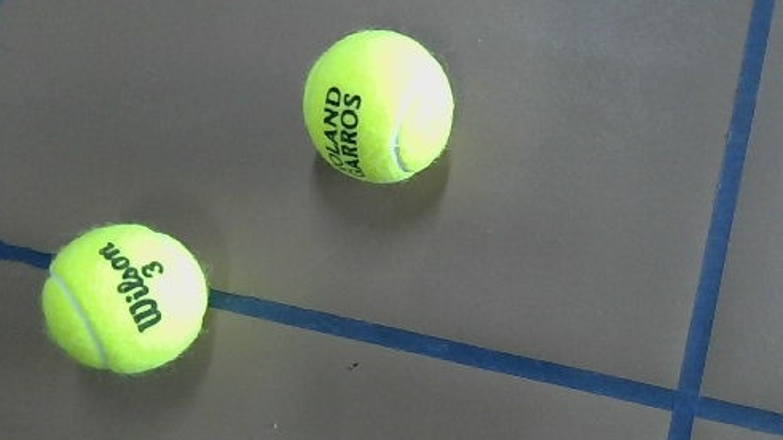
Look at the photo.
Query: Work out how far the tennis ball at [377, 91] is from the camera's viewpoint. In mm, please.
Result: Somewhere near 308 millimetres.
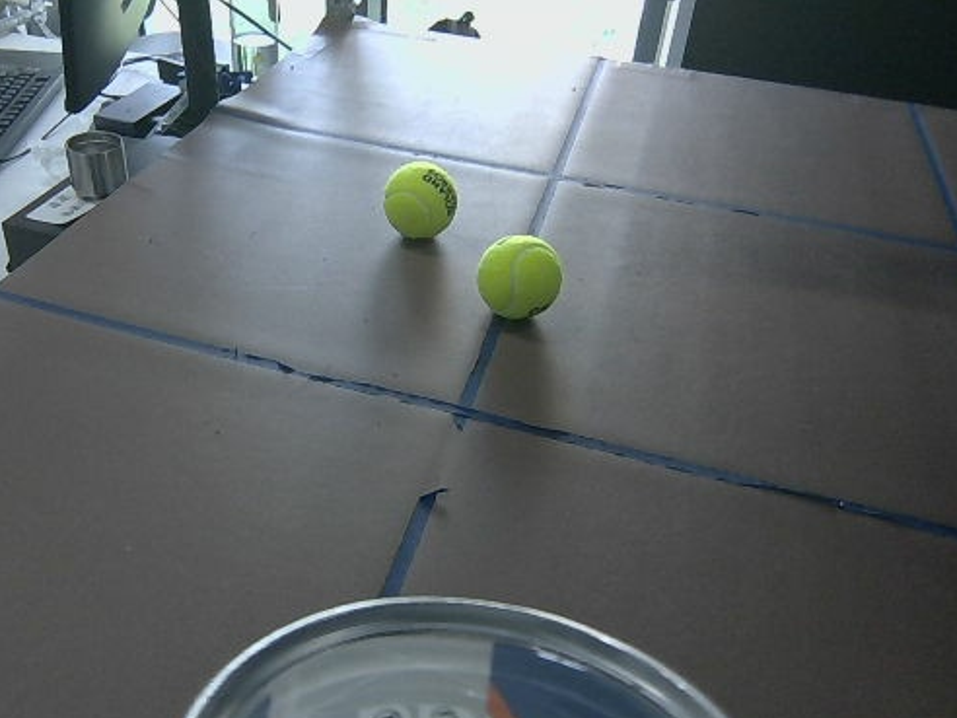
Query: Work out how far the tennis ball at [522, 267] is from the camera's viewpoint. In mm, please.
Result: Somewhere near 703 millimetres.
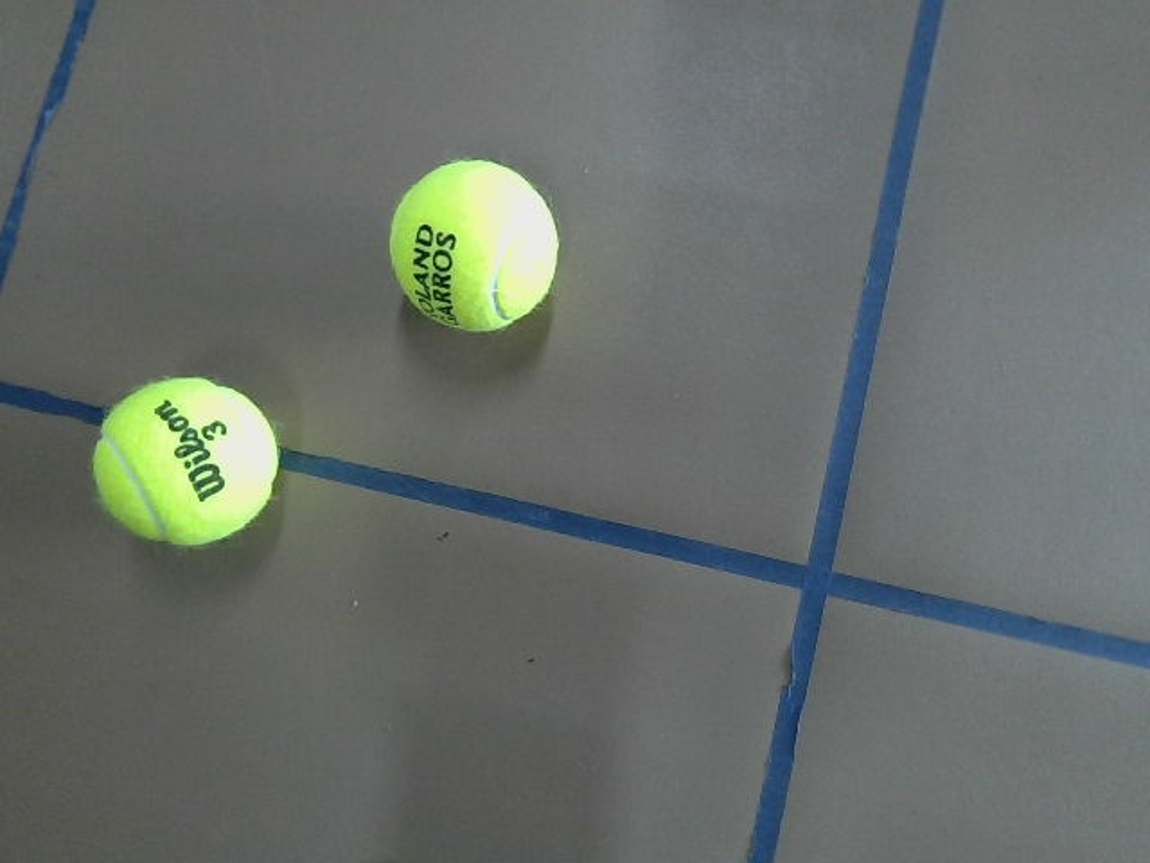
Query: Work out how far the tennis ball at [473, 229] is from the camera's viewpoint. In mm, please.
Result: Somewhere near 309 millimetres.
